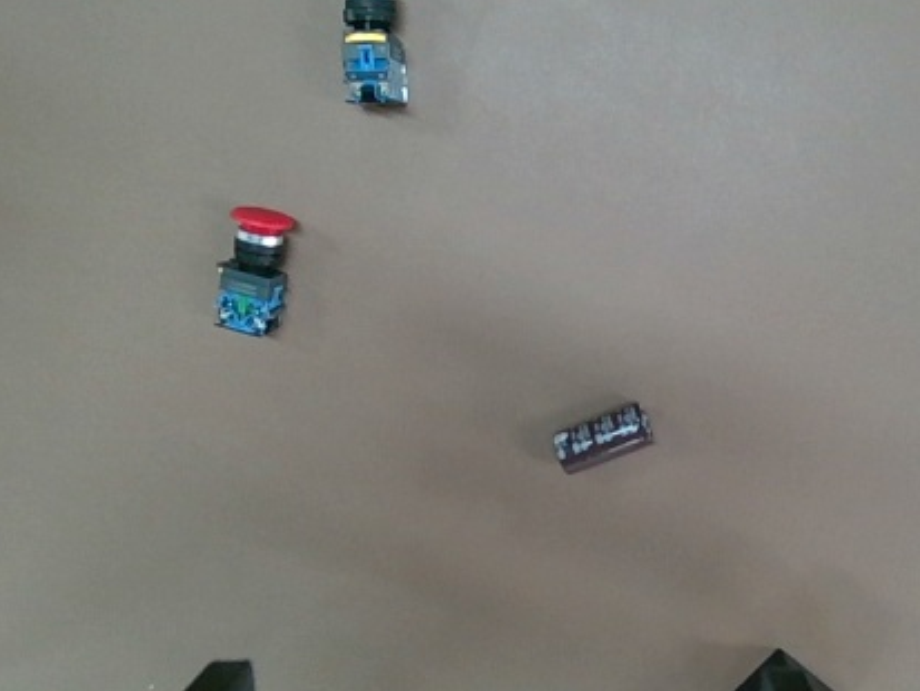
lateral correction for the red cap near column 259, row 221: Left
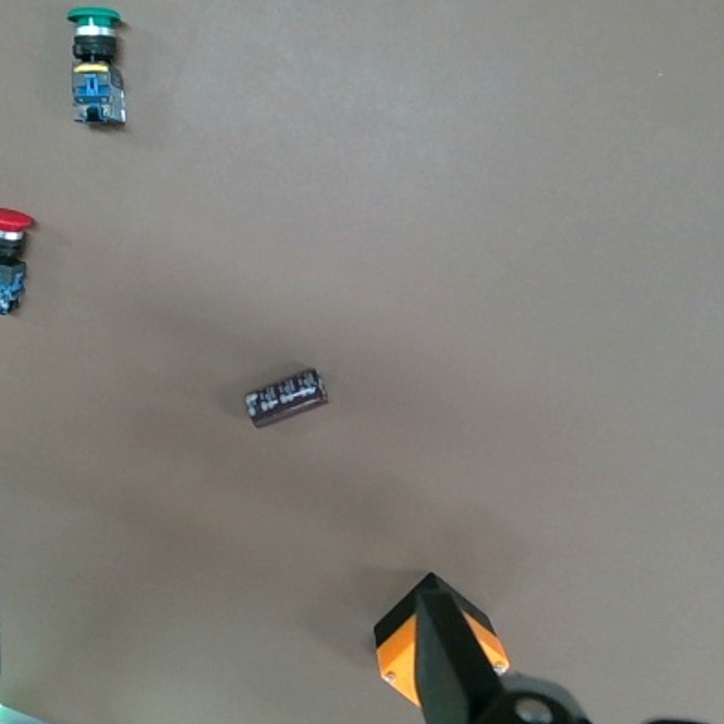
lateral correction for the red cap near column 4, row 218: Left
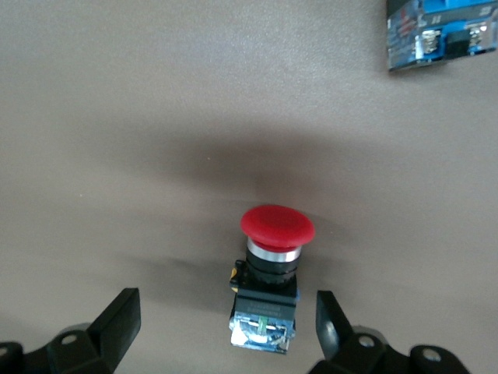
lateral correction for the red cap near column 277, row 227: Right
